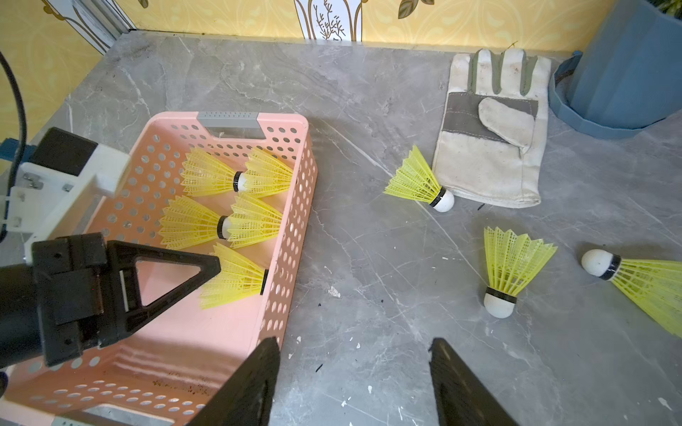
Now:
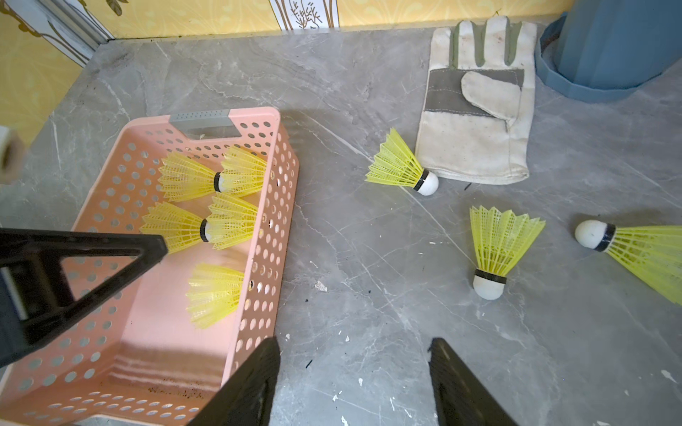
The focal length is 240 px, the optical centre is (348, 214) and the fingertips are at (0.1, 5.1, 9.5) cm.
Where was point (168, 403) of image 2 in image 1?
[174, 397]
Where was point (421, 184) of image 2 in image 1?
[438, 200]
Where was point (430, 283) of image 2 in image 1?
[442, 297]
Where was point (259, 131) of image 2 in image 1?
[285, 136]
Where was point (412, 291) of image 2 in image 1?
[424, 303]
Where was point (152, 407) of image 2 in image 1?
[159, 400]
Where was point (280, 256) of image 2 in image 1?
[295, 259]
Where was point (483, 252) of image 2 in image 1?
[497, 271]
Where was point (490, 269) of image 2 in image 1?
[502, 288]
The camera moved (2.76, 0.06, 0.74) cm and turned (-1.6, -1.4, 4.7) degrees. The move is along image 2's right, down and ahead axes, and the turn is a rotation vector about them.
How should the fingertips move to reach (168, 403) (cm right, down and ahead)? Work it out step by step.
Same point in image 1: (174, 397)
Lens distortion: small
Without the rotation = (174, 397) rotated by (1.6, 1.4, -4.7) degrees = (201, 397)
Parallax in x = 201 - 168 = 33 px
Pixels from centre = 201 - 348 = -147 px
Depth = (focal length * move right - pixels from centre * move ahead) / parallax = (240 * 2.76 - (-147) * 0.74) / 33 = (662.4 - (-108.78)) / 33 = 771.18 / 33 = 23.4 cm
Right of the camera: about -17.7 cm
Down from the camera: about 17.2 cm
From the fingertips = (right, down, depth) - fingertips = (-17.7, 17.2, 23.4) - (0.1, 5.1, 9.5) = (-17.8, 12.1, 13.9) cm
Between the fingers? no
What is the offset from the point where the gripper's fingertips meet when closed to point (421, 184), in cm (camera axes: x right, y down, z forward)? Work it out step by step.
Same point in image 1: (438, 200)
Lens distortion: small
Without the rotation = (438, 200) rotated by (1.6, 1.4, -4.7) degrees = (443, 185)
Parallax in x = 443 - 421 = 22 px
Pixels from centre = 443 - 348 = 95 px
Depth = (focal length * move right - pixels from centre * move ahead) / parallax = (240 * 2.76 - 95 * 0.74) / 22 = (662.4 - 70.3) / 22 = 592.1 / 22 = 26.9 cm
Right of the camera: about 8.2 cm
Down from the camera: about -3.2 cm
From the fingertips = (right, down, depth) - fingertips = (8.2, -3.2, 26.9) - (0.1, 5.1, 9.5) = (8.1, -8.3, 17.4) cm
Between the fingers? no
